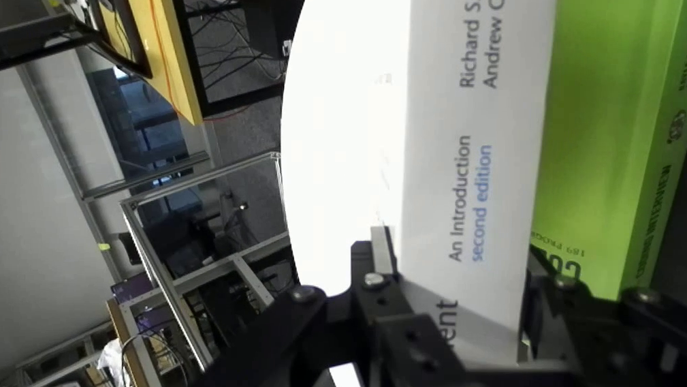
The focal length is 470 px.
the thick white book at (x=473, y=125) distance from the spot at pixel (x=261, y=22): 50 in
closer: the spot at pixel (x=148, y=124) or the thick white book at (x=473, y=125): the thick white book at (x=473, y=125)
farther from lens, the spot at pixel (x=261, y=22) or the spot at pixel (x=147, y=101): the spot at pixel (x=147, y=101)
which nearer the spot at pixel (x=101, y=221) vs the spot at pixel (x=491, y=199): the spot at pixel (x=491, y=199)
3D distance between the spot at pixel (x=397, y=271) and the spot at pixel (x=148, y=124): 161 in
